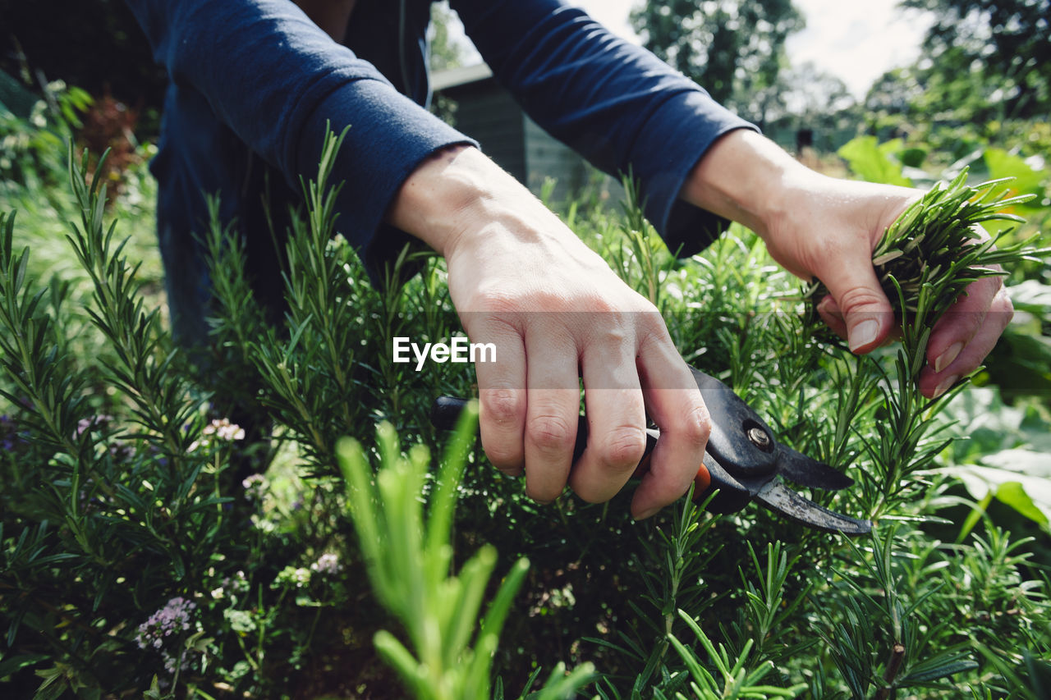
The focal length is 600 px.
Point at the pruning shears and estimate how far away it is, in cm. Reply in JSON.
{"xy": [734, 461], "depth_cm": 26.4}
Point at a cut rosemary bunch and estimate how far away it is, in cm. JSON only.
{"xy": [943, 250], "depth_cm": 26.4}
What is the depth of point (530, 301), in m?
0.25
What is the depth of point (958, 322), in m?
0.28
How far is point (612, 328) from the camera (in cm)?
25.1
